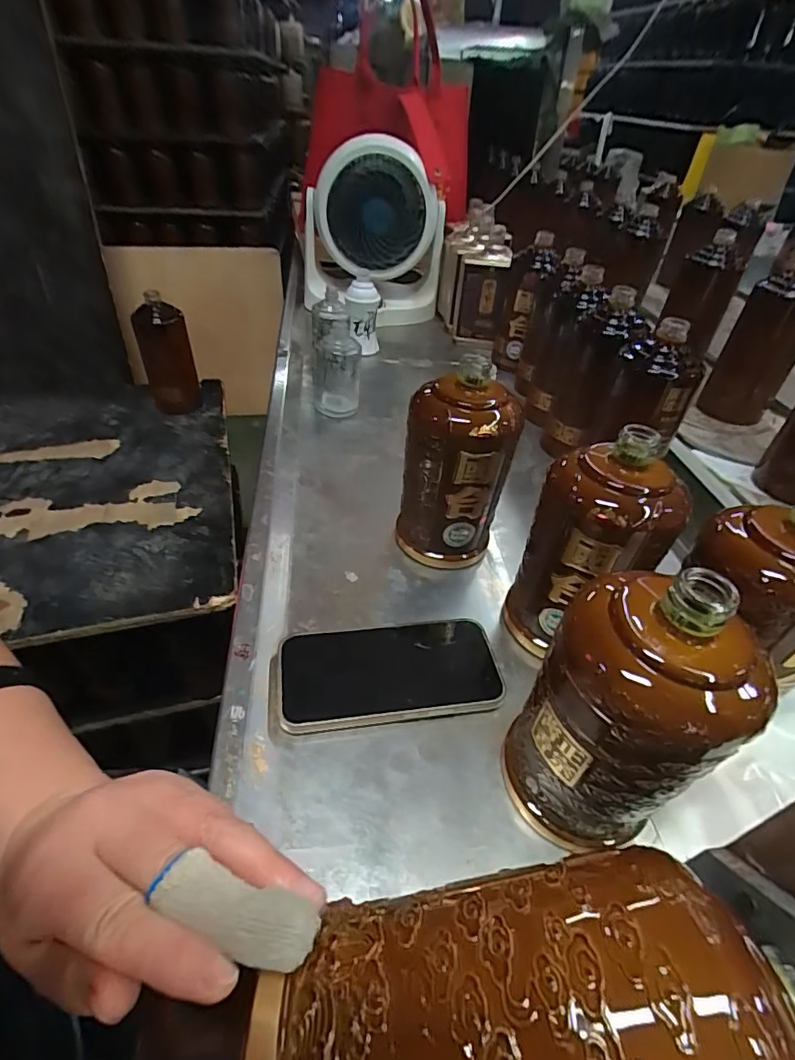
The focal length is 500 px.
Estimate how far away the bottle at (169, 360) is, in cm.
85.4
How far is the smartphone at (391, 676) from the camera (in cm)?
36.7
